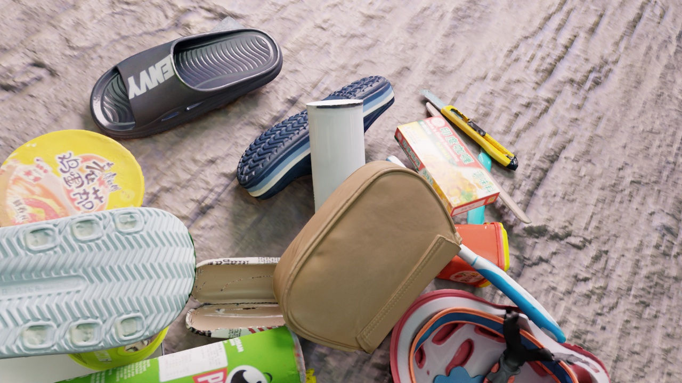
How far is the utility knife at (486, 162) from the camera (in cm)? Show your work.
Opposite edges: (483, 149), (474, 224)
True size across the line of sight ≈ 11.6 cm
Size in the image = √((483 - 474)² + (224 - 149)²) = 76 px
Focal length ≈ 490 px
Distance = focal length × true size / size in the image = 490 × 11.6 / 76 = 74.8 cm
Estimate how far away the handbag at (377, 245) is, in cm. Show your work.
Opposite edges: (427, 181), (298, 335)
True size across the line of sight ≈ 21.7 cm
Size in the image = √((427 - 298)² + (335 - 181)²) = 201 px
Distance = focal length × true size / size in the image = 490 × 21.7 / 201 = 52.9 cm
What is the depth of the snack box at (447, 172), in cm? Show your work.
Opposite edges: (414, 121), (480, 206)
True size across the line of sight ≈ 15.1 cm
Size in the image = √((480 - 414)² + (206 - 121)²) = 108 px
Distance = focal length × true size / size in the image = 490 × 15.1 / 108 = 68.5 cm
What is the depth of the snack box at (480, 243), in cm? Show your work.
Opposite edges: (443, 268), (508, 268)
True size across the line of sight ≈ 8.8 cm
Size in the image = 508 - 443 = 65 px
Distance = focal length × true size / size in the image = 490 × 8.8 / 65 = 66.3 cm
